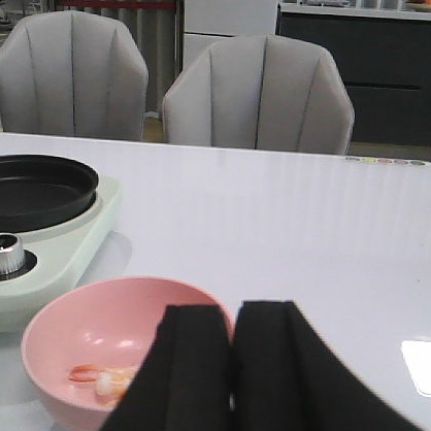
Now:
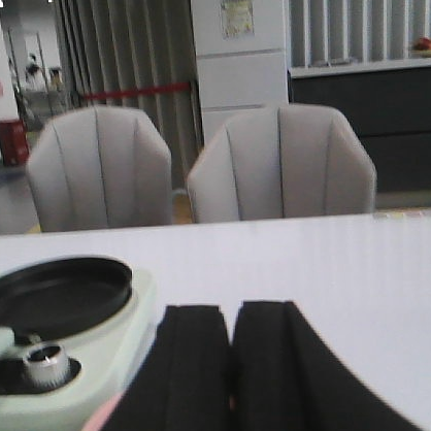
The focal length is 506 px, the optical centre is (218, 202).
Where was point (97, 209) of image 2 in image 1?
[64, 118]
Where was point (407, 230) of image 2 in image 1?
[377, 175]
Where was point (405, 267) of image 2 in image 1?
[370, 209]
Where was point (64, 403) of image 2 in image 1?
[16, 292]
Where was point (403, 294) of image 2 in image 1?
[365, 233]
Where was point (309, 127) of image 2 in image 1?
[295, 61]
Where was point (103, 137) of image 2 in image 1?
[78, 43]
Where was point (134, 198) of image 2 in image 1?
[105, 113]
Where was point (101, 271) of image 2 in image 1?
[65, 173]
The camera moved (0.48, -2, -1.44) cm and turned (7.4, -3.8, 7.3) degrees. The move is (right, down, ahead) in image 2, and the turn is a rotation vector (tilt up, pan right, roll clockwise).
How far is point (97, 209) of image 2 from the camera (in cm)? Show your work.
Same point in image 1: (64, 118)
Lens distortion: small
With the camera's turn undone = (64, 118) rotated by (-7.4, 3.8, -7.3) degrees = (96, 202)
Disparity in y = 202 - 209 = -7 px, too small to triangulate
Depth by eye: about 182.5 cm
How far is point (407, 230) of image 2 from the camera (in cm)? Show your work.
Same point in image 1: (377, 175)
Lens distortion: small
With the camera's turn undone = (377, 175) rotated by (-7.4, 3.8, -7.3) degrees = (414, 218)
Disparity in y = 218 - 230 = -12 px
Pixels from centre = 218 - 202 = 16 px
Depth = (focal length * move down - pixels from centre * move ahead) / disparity = (506 * (-2) - 16 * (-1.44)) / (-12) = (-1012 - (-23.04)) / (-12) = -988.96 / (-12) = 82.4 cm
